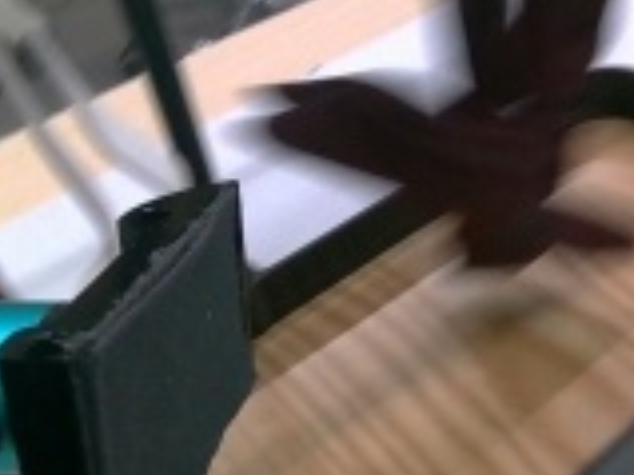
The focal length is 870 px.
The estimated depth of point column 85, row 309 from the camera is 3 inches.
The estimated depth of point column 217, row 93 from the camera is 14 inches.
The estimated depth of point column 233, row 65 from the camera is 15 inches.
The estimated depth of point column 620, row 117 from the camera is 11 inches.
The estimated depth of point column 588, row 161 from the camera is 11 inches.
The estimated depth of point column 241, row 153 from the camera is 13 inches.
